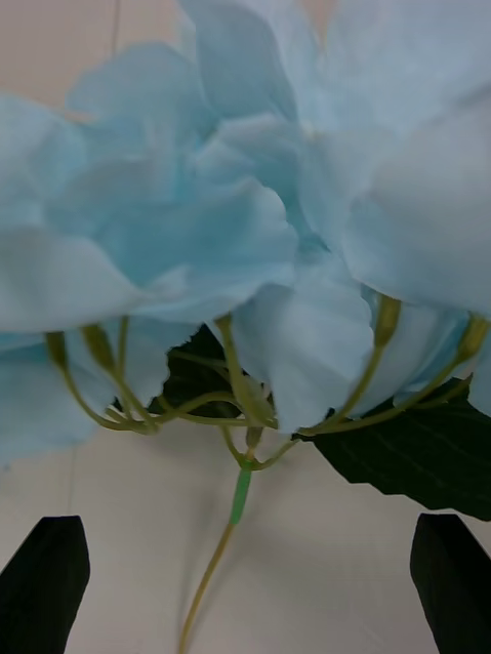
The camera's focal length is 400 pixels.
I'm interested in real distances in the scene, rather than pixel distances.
<question>How far is the spot at (111, 500) away from the spot at (189, 432)? Tell me briefly.</question>
<answer>My estimate is 5.6 centimetres.</answer>
<question>Measure how far the thin stem near (240, 496) and the spot at (46, 393) are from each other. Tell me briefly.</question>
<answer>Just about 10.2 centimetres.</answer>
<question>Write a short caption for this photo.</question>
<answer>Pale blue flowers between gripper fingers</answer>
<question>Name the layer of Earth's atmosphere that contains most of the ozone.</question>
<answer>The stratosphere</answer>
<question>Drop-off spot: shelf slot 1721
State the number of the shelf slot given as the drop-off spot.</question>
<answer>1721</answer>
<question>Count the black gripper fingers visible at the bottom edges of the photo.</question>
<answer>There are two black gripper fingers.</answer>
<question>Depth estimate for the thin stem near (240, 496), please. Tell me briefly.</question>
<answer>Its depth is about 15.9 centimetres.</answer>
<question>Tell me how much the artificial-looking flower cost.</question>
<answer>Can't tell from the photo</answer>
